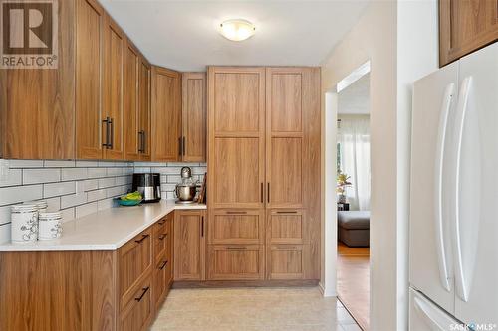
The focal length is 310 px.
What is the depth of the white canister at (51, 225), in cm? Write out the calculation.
Edge pixels: (49, 211), (49, 239)
Actual size ~ 16.7 cm
Size in pixels = 239 - 211 = 28 px
Distance from the camera = focal length * actual size / size in pixels = 310 * 16.7 / 28 = 184.9 cm
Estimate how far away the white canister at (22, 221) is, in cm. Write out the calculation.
Edge pixels: (24, 204), (24, 242)
Actual size ~ 21.9 cm
Size in pixels = 242 - 204 = 38 px
Distance from the camera = focal length * actual size / size in pixels = 310 * 21.9 / 38 = 178.7 cm
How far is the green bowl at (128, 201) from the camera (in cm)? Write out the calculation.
Edge pixels: (116, 201), (141, 203)
Actual size ~ 26.6 cm
Size in pixels = sqrt((141 - 116)**2 + (203 - 201)**2) = 25 px
Distance from the camera = focal length * actual size / size in pixels = 310 * 26.6 / 25 = 329.8 cm
